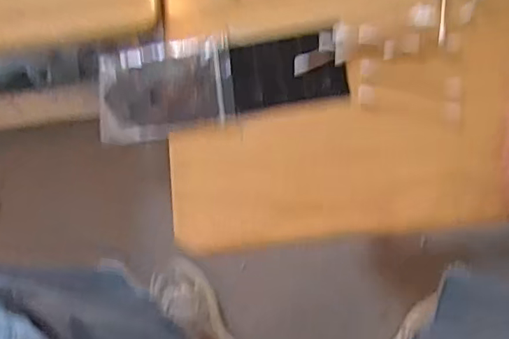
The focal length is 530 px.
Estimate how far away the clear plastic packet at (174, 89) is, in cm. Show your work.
Edges: (98, 89), (232, 89)
Actual size ≈ 9.9 cm
Apparent size = 232 - 98 = 134 px
Depth = focal length * actual size / apparent size = 530 * 9.9 / 134 = 39.2 cm
